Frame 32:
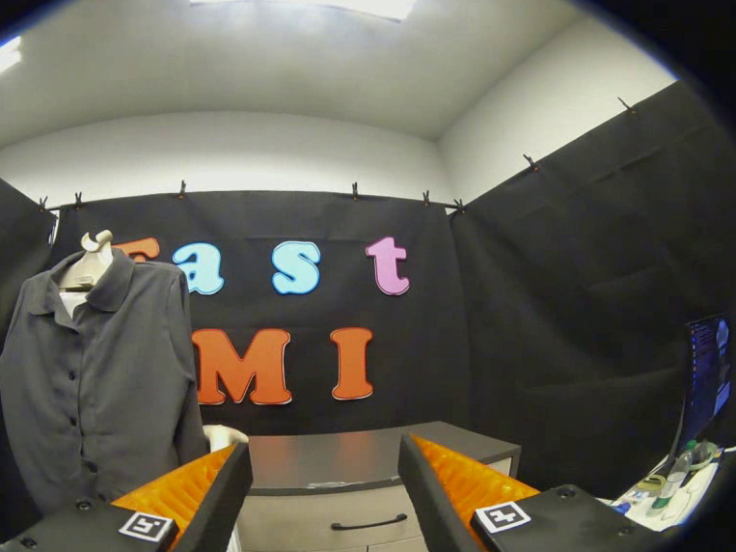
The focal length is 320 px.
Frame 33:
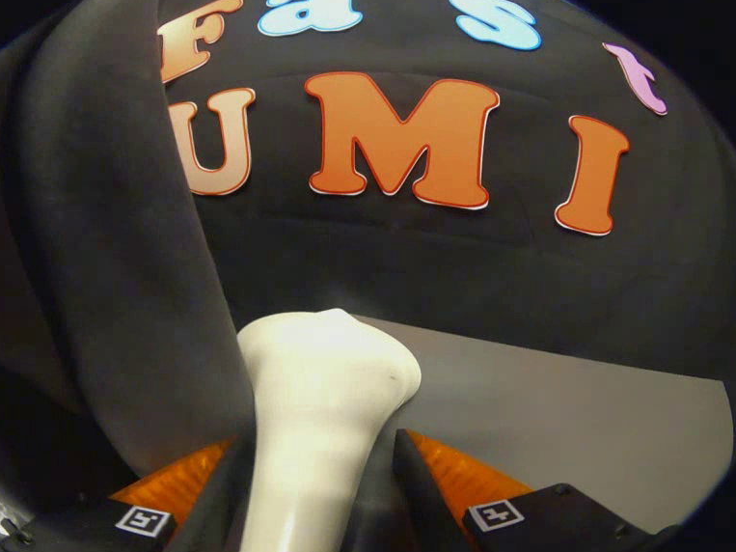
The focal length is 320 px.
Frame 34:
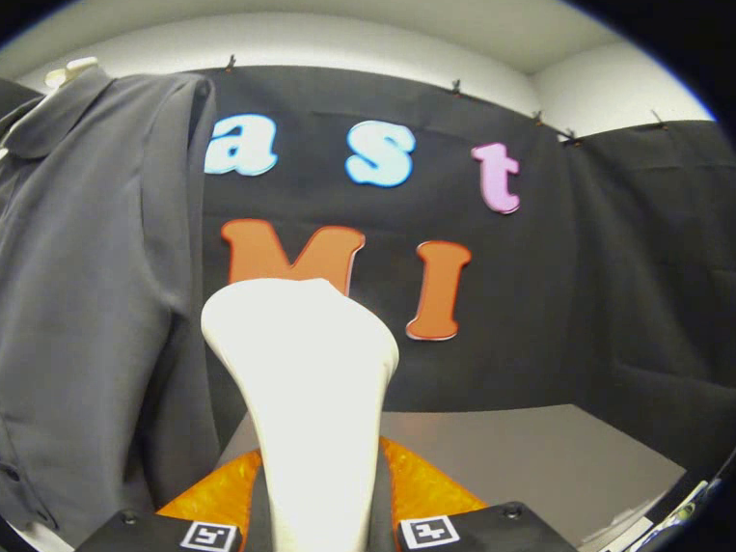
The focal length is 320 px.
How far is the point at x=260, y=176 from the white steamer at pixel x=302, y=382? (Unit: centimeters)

about 94.8 cm

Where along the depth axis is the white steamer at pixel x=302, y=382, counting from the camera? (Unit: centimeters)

about 11.1 cm

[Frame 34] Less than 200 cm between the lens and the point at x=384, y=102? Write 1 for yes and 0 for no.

1

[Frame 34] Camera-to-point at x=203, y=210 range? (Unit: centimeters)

about 86.9 cm

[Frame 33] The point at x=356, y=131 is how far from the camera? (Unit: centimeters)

about 68.1 cm

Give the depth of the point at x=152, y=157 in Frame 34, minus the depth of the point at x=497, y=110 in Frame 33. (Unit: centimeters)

-43.6 cm

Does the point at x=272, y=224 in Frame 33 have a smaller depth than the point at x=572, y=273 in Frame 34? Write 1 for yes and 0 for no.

1

